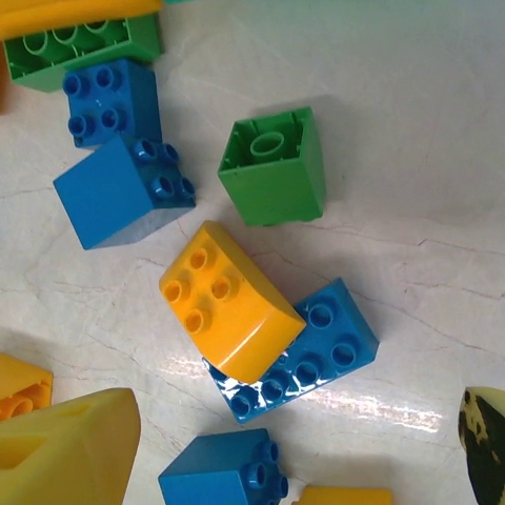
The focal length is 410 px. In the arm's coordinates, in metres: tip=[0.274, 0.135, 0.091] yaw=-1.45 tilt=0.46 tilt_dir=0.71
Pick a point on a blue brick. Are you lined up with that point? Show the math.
Blue brick: at (337, 342)
Spot straight below the gripper: (342, 336)
Offset right in the picture ≈ -0.001 m
Offset up in the picture ≈ -0.002 m
Picture right, in the arm's axes = (cos(yaw), sin(yaw)) = (cos(-1.45), sin(-1.45)) = (0.121, -0.993)
Picture up, in the arm's axes = (-sin(yaw), cos(yaw)) = (0.993, 0.121)
Move = offset right × picture right + offset up × picture up = -0.001 × (0.121, -0.993) + (-0.002) × (0.993, 0.121) = (-0.002, 0.001) m
New position = tip + move = (0.274, 0.135) + (-0.002, 0.001) = (0.272, 0.136) m
Distance to move = √((-0.002)² + 0.001²) = 0.002 m
Lined up (within 0.02 m)? 0.002 < 0.02, so yes
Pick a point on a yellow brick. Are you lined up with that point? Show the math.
Yellow brick: at (239, 321)
Spot straight below the gripper: (342, 336)
Offset right in the picture ≈ -0.033 m
Offset up in the picture ≈ 0.008 m
Picture right, in the arm's axes = (cos(yaw), sin(yaw)) = (cos(-1.45), sin(-1.45)) = (0.121, -0.993)
Picture up, in the arm's axes = (-sin(yaw), cos(yaw)) = (0.993, 0.121)
Move = offset right × picture right + offset up × picture up = -0.033 × (0.121, -0.993) + 0.008 × (0.993, 0.121) = (0.004, 0.034) m
New position = tip + move = (0.274, 0.135) + (0.004, 0.034) = (0.278, 0.169) m
Distance to move = √(0.004² + 0.034²) = 0.034 m
Lined up (within 0.02 m)? 0.034 ≥ 0.02, so no
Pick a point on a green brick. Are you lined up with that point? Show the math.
Green brick: at (271, 174)
Spot straight below the gripper: (342, 336)
Offset right in the picture ≈ -0.022 m
Offset up in the picture ≈ 0.059 m
Picture right, in the arm's axes = (cos(yaw), sin(yaw)) = (cos(-1.45), sin(-1.45)) = (0.121, -0.993)
Picture up, in the arm's axes = (-sin(yaw), cos(yaw)) = (0.993, 0.121)
Move = offset right × picture right + offset up × picture up = -0.022 × (0.121, -0.993) + 0.059 × (0.993, 0.121) = (0.056, 0.029) m
New position = tip + move = (0.274, 0.135) + (0.056, 0.029) = (0.330, 0.164) m
Distance to move = √(0.056² + 0.029²) = 0.063 m
Lined up (within 0.02 m)? 0.063 ≥ 0.02, so no
